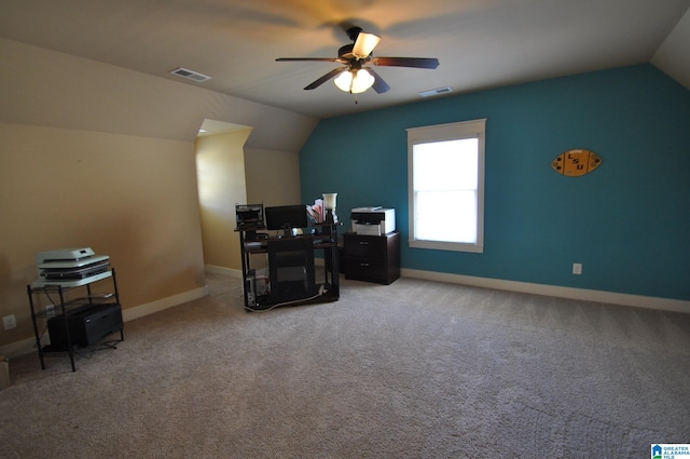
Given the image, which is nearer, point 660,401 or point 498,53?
point 660,401

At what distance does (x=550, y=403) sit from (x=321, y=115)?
464 centimetres

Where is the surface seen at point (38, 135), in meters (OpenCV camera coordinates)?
(-2.83, -0.87, 2.93)

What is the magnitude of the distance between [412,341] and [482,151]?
2.65 metres

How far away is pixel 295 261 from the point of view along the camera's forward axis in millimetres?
3834

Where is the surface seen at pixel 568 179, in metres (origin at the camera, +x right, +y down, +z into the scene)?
(2.58, -0.57, 3.67)

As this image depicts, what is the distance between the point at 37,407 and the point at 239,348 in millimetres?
1356

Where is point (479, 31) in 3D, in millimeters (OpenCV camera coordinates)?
(1037, -1524, 2455)

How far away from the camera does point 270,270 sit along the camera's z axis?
12.4 feet

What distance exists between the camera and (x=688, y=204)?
3168 mm

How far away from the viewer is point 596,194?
3541 mm

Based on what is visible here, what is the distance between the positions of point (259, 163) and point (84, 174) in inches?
93.2

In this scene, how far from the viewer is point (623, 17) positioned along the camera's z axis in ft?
7.52

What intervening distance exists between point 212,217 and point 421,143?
3.61 meters

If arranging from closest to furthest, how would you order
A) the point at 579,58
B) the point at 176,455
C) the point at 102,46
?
the point at 176,455
the point at 102,46
the point at 579,58

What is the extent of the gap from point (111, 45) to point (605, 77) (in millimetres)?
4684

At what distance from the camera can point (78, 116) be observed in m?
3.05

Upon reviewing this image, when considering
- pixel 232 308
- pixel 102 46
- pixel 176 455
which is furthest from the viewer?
pixel 232 308

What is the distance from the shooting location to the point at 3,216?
2760 mm

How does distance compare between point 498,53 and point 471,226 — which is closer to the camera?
point 498,53

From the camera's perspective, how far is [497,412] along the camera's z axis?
1966 mm

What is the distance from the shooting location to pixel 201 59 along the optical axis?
9.19 ft

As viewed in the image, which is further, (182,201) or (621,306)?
(182,201)
